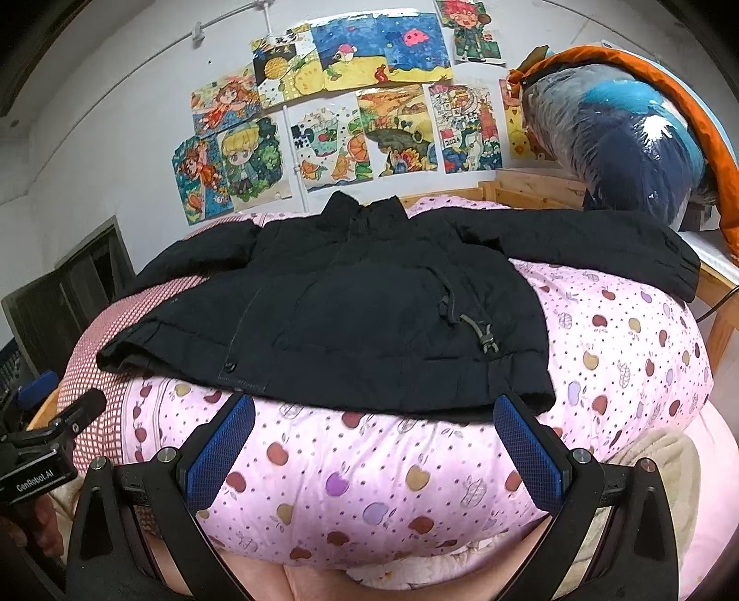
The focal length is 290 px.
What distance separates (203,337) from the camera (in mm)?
250

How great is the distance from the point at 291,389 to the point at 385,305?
0.115 meters

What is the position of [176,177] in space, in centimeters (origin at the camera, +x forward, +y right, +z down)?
(90.8, -82.5, -57.7)

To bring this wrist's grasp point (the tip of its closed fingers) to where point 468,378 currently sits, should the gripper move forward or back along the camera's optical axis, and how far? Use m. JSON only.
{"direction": "forward", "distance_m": 0.074}

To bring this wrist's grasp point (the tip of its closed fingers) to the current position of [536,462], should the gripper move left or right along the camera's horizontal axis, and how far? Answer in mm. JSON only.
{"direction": "right", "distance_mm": 50}

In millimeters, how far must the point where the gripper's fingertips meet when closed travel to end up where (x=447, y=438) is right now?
102

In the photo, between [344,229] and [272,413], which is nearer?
[272,413]

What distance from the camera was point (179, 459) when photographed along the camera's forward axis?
0.060m

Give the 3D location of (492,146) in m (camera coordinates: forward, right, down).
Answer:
(0.925, 0.486, -0.664)

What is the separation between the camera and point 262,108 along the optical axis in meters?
0.814

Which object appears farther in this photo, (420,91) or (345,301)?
(420,91)

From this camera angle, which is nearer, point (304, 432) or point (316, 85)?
point (304, 432)

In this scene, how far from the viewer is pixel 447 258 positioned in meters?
0.392

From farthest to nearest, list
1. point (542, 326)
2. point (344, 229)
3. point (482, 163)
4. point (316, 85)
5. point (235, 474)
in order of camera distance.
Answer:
point (482, 163)
point (316, 85)
point (344, 229)
point (542, 326)
point (235, 474)

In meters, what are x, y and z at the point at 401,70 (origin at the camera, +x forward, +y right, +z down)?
(0.769, 0.116, -0.900)

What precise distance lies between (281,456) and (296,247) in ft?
1.579

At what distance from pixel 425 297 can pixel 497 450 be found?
6.36 inches

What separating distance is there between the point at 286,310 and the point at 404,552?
0.246 metres

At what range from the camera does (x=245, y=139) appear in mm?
874

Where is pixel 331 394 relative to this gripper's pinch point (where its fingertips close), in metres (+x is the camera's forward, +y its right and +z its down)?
(0.088, -0.031, 0.027)

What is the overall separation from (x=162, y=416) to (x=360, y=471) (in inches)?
7.55

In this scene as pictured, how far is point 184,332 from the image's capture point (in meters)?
0.248

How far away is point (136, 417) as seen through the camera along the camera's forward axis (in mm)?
203

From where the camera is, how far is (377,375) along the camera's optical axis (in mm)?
221

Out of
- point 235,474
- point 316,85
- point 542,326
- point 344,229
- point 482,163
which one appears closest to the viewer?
point 235,474

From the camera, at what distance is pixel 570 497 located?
4.6 centimetres

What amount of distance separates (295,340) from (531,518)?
0.272 m
